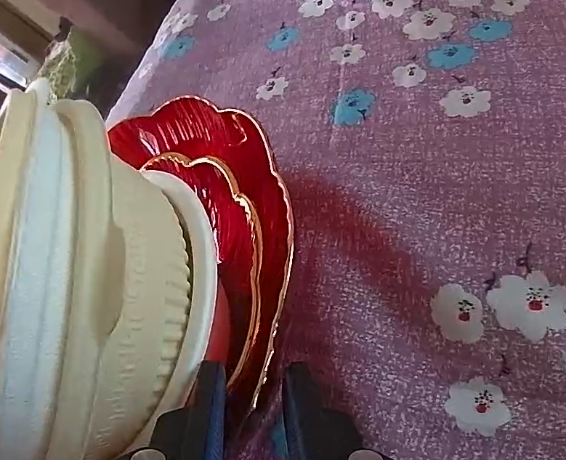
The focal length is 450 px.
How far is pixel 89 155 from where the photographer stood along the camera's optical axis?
0.308 feet

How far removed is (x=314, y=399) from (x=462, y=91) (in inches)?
5.49

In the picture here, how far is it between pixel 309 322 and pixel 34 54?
3.393m

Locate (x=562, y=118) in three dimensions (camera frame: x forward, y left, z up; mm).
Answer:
(141, -105, 43)

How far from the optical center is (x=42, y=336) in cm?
7.6

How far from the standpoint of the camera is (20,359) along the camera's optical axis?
0.072 metres

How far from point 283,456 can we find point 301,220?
3.68 inches

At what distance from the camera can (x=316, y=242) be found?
0.575 ft

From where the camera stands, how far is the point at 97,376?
3.37 inches

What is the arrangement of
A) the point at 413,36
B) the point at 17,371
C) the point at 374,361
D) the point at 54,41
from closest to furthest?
the point at 17,371, the point at 374,361, the point at 413,36, the point at 54,41

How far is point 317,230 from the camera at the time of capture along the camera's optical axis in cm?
17.7

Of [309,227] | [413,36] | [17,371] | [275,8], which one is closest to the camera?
[17,371]

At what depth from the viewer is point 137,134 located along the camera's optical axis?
0.205 m

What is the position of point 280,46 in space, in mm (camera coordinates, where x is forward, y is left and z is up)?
(259, 0, 113)

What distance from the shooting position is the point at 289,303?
16.7cm

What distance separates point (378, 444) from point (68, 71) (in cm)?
182.1

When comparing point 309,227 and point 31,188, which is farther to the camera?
point 309,227

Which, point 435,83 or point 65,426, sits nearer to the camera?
point 65,426

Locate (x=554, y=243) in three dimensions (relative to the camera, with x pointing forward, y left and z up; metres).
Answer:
(0.125, -0.088, -0.003)

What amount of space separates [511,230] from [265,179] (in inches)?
3.34

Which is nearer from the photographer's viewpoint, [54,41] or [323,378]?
[323,378]

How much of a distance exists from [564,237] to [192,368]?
0.392 ft

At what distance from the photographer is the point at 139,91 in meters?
0.324
